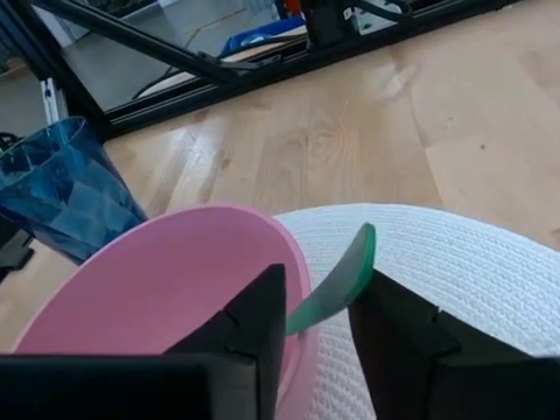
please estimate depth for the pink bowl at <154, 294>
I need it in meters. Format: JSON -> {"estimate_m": 0.220}
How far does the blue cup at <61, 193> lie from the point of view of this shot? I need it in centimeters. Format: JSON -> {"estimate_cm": 25.8}
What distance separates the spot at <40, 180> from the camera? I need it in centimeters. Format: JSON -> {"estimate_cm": 24.7}
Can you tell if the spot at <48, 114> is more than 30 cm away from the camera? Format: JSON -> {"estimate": true}
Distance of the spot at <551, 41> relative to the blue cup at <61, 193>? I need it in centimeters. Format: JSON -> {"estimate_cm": 41.3}
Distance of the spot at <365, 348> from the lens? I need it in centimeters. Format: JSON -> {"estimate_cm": 8.9}
